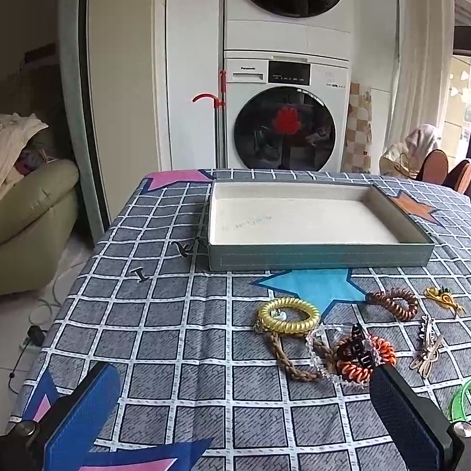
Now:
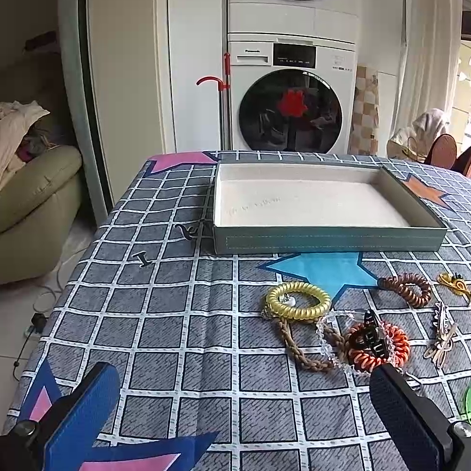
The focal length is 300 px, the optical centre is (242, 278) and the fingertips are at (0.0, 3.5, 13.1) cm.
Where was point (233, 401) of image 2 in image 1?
[227, 409]
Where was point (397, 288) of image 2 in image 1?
[384, 303]
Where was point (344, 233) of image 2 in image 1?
[334, 250]
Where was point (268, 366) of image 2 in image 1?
[259, 377]
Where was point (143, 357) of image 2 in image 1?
[141, 367]
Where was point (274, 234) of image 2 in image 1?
[266, 252]
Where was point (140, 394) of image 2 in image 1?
[138, 403]
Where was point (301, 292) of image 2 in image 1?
[292, 307]
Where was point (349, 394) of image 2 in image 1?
[337, 403]
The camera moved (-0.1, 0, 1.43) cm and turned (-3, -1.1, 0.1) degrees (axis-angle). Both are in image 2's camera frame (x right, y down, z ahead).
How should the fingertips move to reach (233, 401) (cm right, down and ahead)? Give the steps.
In image 1: (227, 409)
Lens distortion: too large to triangulate
Estimated depth ≈ 19.8 cm
Right of the camera ≈ -0.7 cm
Down from the camera ≈ 8.6 cm
Offset = (right, down, depth) - fingertips = (-0.7, 8.6, 19.8) - (0.0, 3.5, 13.1) = (-0.7, 5.1, 6.7) cm
Between the fingers? no
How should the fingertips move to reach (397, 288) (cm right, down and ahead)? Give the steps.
In image 1: (384, 303)
Lens distortion: too large to triangulate
Estimated depth ≈ 25.9 cm
Right of the camera ≈ 14.8 cm
Down from the camera ≈ 1.0 cm
Offset = (right, down, depth) - fingertips = (14.8, 1.0, 25.9) - (0.0, 3.5, 13.1) = (14.8, -2.5, 12.8) cm
Between the fingers? no
